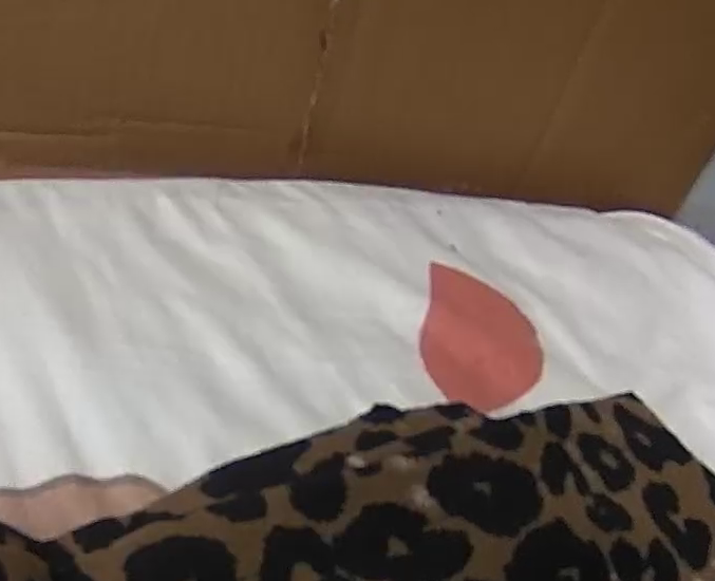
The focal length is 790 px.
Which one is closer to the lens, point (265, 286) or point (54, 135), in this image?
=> point (265, 286)
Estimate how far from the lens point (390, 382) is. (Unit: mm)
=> 265 mm
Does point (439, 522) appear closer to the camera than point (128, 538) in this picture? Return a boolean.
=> false
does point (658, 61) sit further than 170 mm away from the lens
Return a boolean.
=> true
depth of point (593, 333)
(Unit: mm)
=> 325 mm
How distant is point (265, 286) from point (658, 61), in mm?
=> 250 mm
